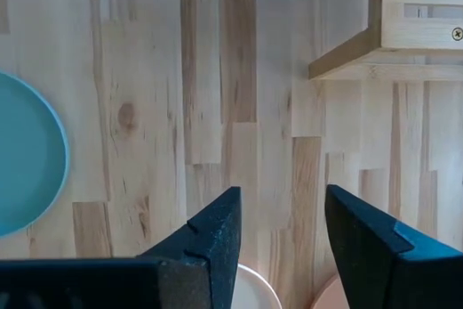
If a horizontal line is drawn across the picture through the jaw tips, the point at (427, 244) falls below it.
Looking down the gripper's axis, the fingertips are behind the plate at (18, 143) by 207 millimetres.
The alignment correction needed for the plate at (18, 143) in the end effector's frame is 282 millimetres to the left and 52 millimetres down.
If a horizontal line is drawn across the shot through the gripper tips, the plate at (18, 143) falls above it.
